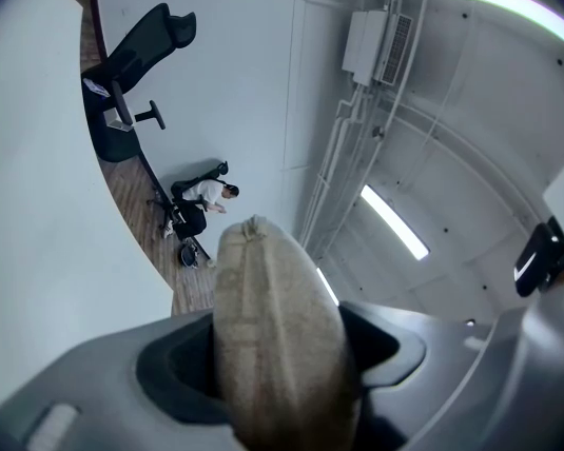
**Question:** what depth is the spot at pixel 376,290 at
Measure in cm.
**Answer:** The spot at pixel 376,290 appears at a camera distance of 325.1 centimeters.

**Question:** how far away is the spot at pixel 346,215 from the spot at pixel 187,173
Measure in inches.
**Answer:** The spot at pixel 187,173 and the spot at pixel 346,215 are 101.7 inches apart.

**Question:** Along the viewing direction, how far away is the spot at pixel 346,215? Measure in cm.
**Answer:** Relative to the camera, the spot at pixel 346,215 sits at a depth of 265.3 centimeters.

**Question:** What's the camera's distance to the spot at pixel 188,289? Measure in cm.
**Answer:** In camera coordinates, the spot at pixel 188,289 has a depth of 193.5 centimeters.

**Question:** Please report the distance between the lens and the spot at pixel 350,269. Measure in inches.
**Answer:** The spot at pixel 350,269 lies at roughly 159.8 inches from the camera.

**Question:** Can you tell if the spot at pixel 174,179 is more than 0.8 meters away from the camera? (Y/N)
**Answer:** Y

